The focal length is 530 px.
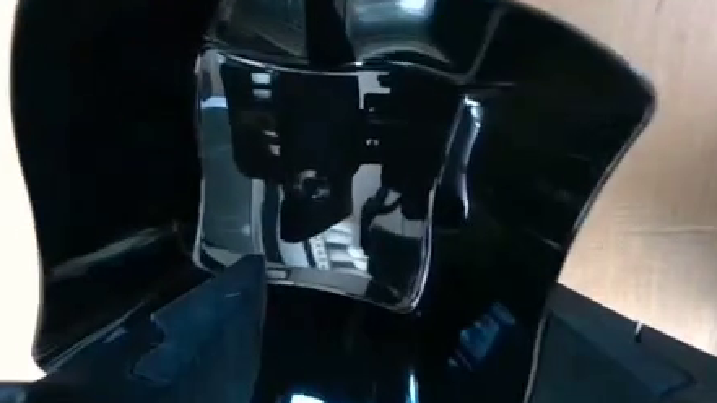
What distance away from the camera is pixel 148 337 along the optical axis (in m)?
0.07

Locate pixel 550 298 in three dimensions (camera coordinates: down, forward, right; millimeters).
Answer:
(14, 82, 29)

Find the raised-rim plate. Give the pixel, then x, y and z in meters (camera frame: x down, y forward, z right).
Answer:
(321, 205), at (0.001, 0.120, -0.009)

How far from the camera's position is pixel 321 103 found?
0.11 m

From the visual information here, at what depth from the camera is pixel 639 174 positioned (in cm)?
11.2

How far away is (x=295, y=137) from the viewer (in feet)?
0.38

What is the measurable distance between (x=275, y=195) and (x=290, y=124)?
1.7 cm

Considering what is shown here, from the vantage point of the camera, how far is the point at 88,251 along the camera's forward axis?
103mm

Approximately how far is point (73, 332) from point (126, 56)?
0.06 meters

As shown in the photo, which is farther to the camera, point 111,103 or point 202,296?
point 111,103

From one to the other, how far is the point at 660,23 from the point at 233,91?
0.277 feet

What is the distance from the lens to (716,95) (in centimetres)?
10.5

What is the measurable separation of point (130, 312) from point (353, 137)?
61mm

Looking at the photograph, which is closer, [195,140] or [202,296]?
[202,296]

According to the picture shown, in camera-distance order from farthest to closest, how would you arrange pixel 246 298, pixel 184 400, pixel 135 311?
pixel 135 311, pixel 246 298, pixel 184 400

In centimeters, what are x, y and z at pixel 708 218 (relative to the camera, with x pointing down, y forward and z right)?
(0.3, 11.3, 7.1)

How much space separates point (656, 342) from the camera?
0.229 ft

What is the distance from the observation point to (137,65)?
10.1 cm
